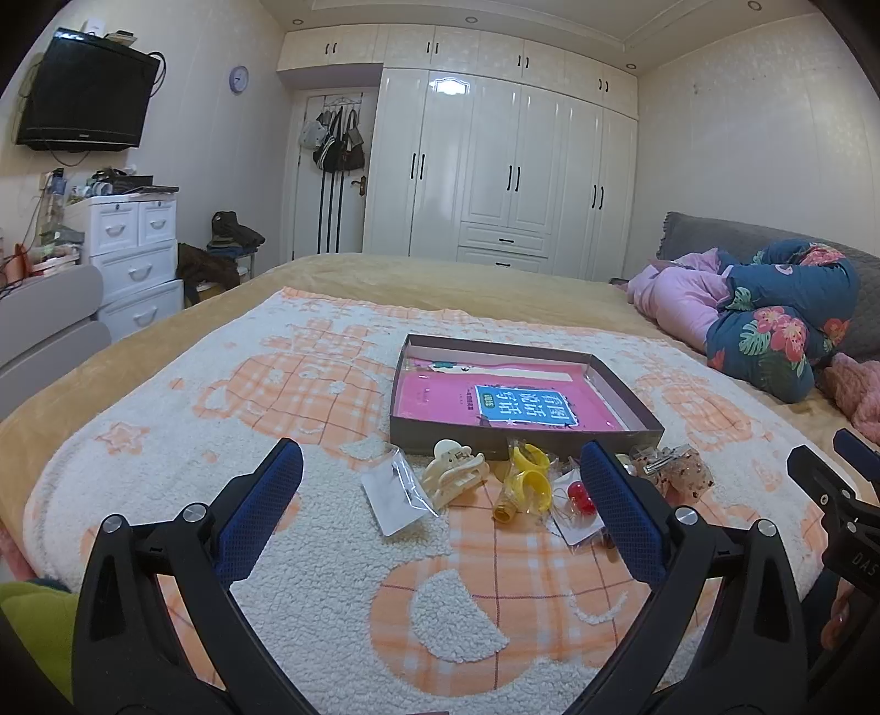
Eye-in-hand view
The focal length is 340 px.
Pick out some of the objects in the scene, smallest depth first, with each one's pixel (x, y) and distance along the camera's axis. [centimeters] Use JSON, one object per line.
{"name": "clear plastic packet", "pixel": [680, 474], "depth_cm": 20.9}
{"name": "clear plastic packet", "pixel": [397, 499], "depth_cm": 22.5}
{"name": "clear plastic packet", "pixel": [577, 521], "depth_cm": 22.9}
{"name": "clear plastic packet", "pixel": [527, 488], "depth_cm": 24.0}
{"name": "gray open box", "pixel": [641, 428], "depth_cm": 35.3}
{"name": "pink book", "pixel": [531, 395], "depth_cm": 43.5}
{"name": "white wardrobe", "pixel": [465, 168], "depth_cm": 247.9}
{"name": "white drawer cabinet", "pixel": [537, 265], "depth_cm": 277.8}

